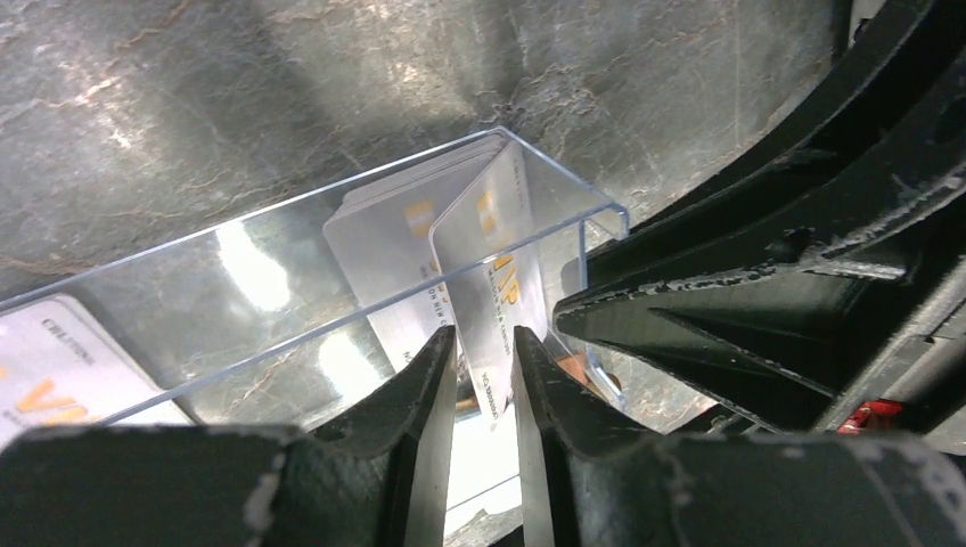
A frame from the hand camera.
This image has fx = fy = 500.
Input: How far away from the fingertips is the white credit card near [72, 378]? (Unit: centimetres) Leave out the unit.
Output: 12.6
